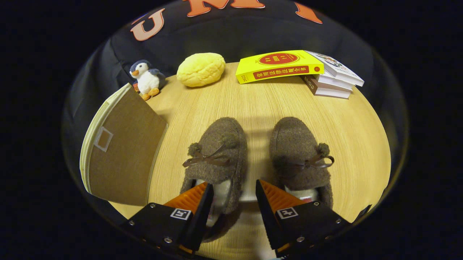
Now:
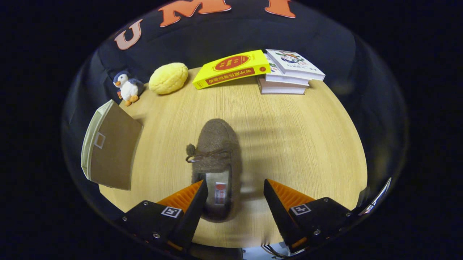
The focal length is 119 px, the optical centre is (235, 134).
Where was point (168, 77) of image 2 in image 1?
[205, 65]
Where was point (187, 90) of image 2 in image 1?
[226, 84]
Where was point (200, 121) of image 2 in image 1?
[256, 120]
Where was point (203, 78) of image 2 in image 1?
[250, 71]
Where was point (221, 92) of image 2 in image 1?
[272, 89]
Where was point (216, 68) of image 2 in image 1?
[262, 62]
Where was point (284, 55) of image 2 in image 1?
[324, 58]
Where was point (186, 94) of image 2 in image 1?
[225, 88]
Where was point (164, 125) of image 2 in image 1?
[200, 123]
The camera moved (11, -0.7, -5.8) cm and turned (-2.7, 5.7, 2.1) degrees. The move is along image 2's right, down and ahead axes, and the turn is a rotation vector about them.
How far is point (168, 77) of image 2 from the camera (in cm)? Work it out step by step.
Same point in image 1: (205, 65)
Lens distortion: too large to triangulate
Depth by eye ≈ 32.1 cm
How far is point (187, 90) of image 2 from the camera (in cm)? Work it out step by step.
Same point in image 1: (226, 84)
Lens distortion: too large to triangulate
Depth by eye ≈ 38.6 cm
